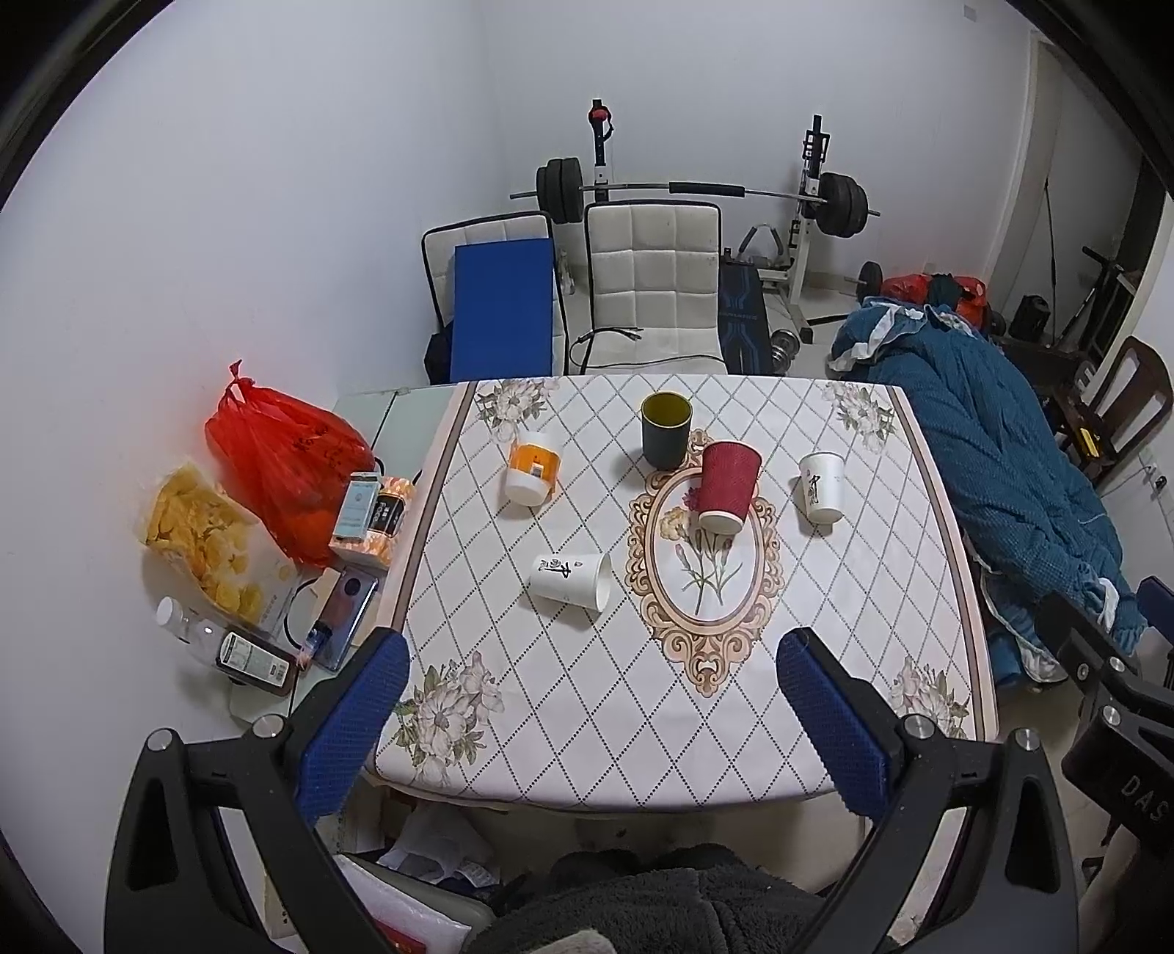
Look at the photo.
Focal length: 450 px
Which lies at a shorter distance from the camera: the barbell rack @ (x=706, y=188) or the red cup @ (x=727, y=486)?
The red cup.
Depth estimate for the diamond-pattern cloth @ (x=661, y=720), please. (Unit: metres)
Approx. 0.470 m.
gripper aperture needed for the red cup @ (x=727, y=486)? (Unit: metres)
Approx. 0.073 m.
Longest visible extent of the dark green cup @ (x=666, y=430)? (Unit: metres)
Approx. 0.115 m.
How long does the red cup @ (x=727, y=486) measure from end to end? (Unit: metres)
Approx. 0.127 m.
Give the 3D distance separating the orange-and-white cup @ (x=534, y=468) and the white paper cup @ (x=820, y=486). (Unit: metres)
Approx. 0.395 m.
